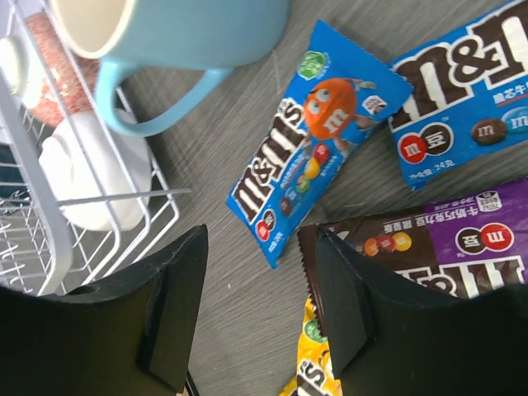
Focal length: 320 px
**Left or right: which way does the mug at (x=213, y=36) travel to reach the yellow bag at (x=314, y=379) in this shot?
A: left B: right**
B

**Which vertical direction in the image is the mug at (x=213, y=36) from the yellow bag at (x=314, y=379)? Select up or down.
A: up B: down**
A

